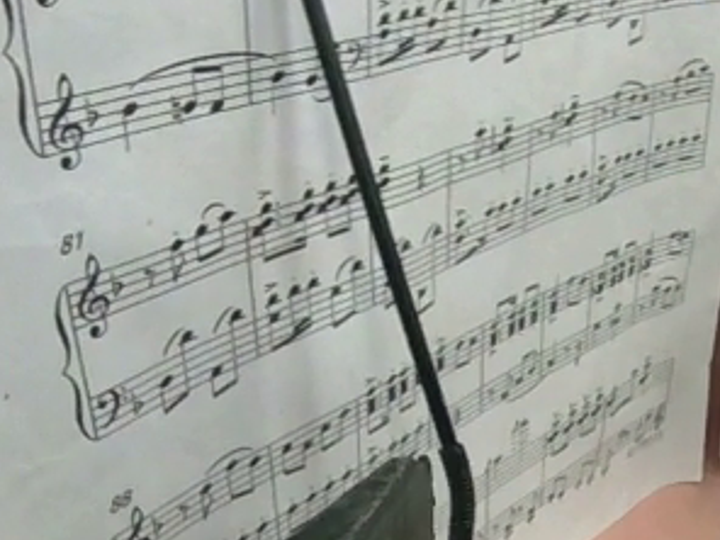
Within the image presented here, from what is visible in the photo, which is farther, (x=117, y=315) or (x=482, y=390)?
(x=482, y=390)

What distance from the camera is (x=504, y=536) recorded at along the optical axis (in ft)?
0.83

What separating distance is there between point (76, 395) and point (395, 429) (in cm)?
7.3

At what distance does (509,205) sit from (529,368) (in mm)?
44

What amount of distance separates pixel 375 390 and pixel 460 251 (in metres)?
0.03

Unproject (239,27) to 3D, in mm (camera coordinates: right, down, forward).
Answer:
(-15, -33, 154)

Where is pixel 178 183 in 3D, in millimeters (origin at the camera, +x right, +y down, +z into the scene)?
(-24, -12, 155)

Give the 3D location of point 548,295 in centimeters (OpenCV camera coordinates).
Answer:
(4.3, 0.6, 23.6)

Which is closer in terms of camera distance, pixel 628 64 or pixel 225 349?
pixel 225 349

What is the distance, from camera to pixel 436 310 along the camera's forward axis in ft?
0.68

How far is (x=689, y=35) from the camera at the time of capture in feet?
0.80

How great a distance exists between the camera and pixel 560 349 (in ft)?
0.81

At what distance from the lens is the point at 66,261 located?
145 millimetres

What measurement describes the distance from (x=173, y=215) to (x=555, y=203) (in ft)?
0.32

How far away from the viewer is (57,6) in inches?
5.27

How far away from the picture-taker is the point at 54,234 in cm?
14.3

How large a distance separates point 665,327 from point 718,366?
1.36 inches

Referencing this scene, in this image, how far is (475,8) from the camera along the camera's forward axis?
0.19 metres

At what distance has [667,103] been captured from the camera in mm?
246

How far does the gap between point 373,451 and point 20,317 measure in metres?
0.08
